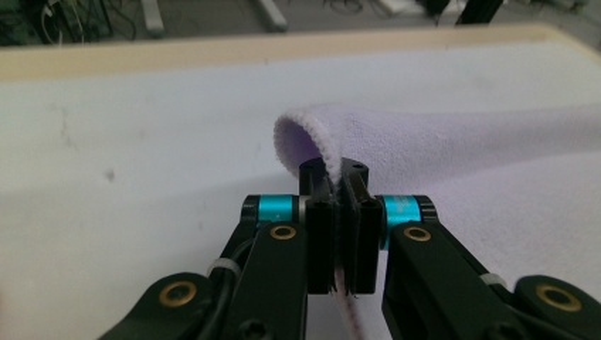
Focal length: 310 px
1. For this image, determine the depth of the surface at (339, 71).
10.5 in
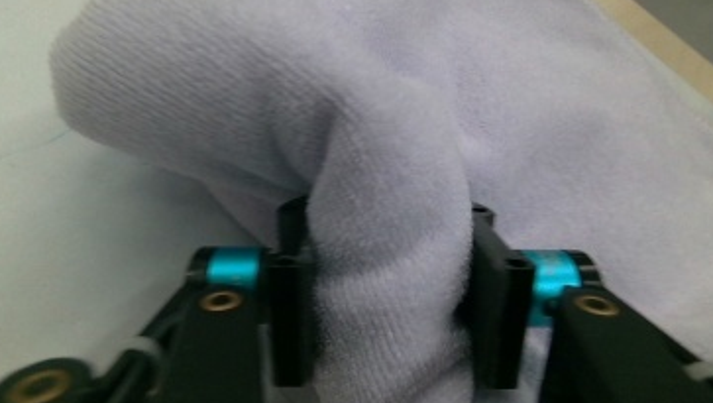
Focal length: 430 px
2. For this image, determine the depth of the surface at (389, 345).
3.0 in
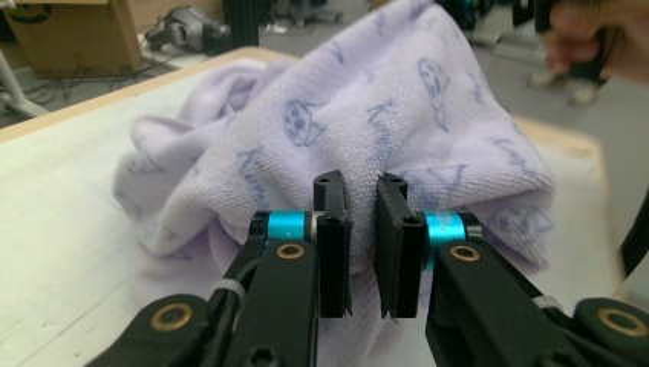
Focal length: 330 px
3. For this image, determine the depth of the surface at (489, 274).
2.5 in
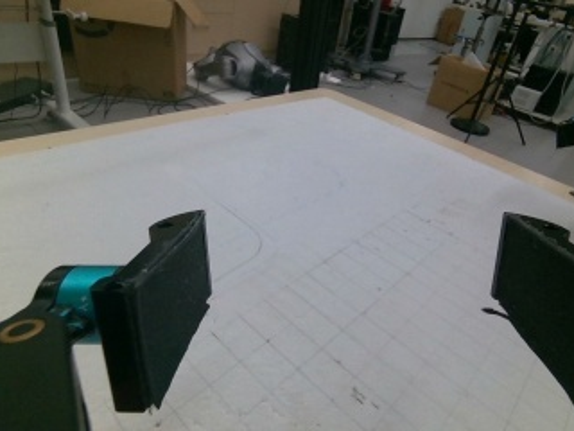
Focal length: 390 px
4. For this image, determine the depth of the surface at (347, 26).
140.8 in
